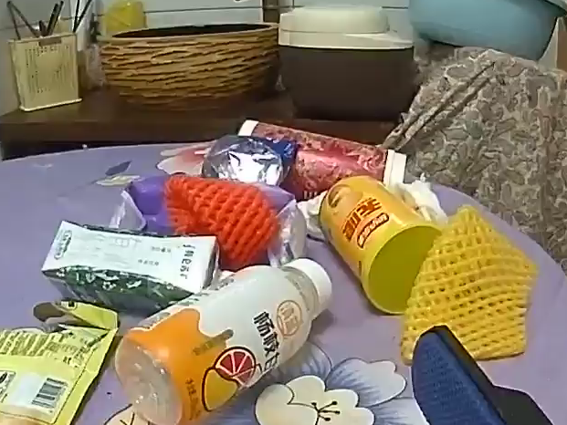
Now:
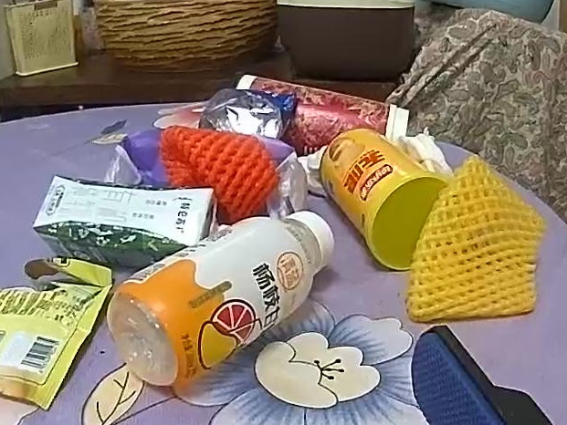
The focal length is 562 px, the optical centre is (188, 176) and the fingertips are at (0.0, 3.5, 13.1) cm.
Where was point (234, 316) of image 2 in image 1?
[235, 362]
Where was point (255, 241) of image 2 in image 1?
[256, 290]
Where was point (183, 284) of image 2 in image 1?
[188, 332]
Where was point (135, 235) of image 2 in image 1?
[141, 281]
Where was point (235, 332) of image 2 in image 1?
[236, 377]
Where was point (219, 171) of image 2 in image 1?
[222, 219]
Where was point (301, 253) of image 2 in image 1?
[300, 301]
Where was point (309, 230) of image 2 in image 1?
[308, 278]
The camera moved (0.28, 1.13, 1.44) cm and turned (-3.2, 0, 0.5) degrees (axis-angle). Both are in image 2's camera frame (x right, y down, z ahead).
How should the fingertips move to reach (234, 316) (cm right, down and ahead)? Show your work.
Match in image 1: (235, 362)
Lens distortion: too large to triangulate
Depth ≈ 26.2 cm
Right of the camera ≈ 2.2 cm
Down from the camera ≈ 6.7 cm
From the fingertips = (right, down, depth) − fingertips = (2.2, 6.7, 26.2) − (0.0, 3.5, 13.1) = (2.2, 3.2, 13.1) cm
Between the fingers? no
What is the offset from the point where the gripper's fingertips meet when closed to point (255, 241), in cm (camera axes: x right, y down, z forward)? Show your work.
Match in image 1: (256, 290)
Lens distortion: too large to triangulate
Depth ≈ 29.1 cm
Right of the camera = (x − centre x) × depth / focal length = (255 − 188) × 29.1 / 562 = 3.5 cm
Down from the camera = (y − centre y) × depth / focal length = (241 − 176) × 29.1 / 562 = 3.4 cm
From the fingertips = (right, down, depth) − fingertips = (3.5, 3.4, 29.1) − (0.0, 3.5, 13.1) = (3.5, -0.1, 16.0) cm
Between the fingers? no
